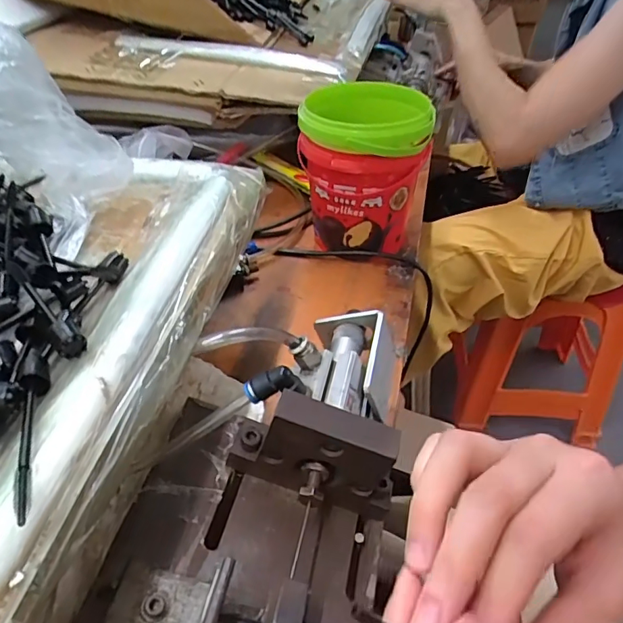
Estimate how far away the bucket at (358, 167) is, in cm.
55.4
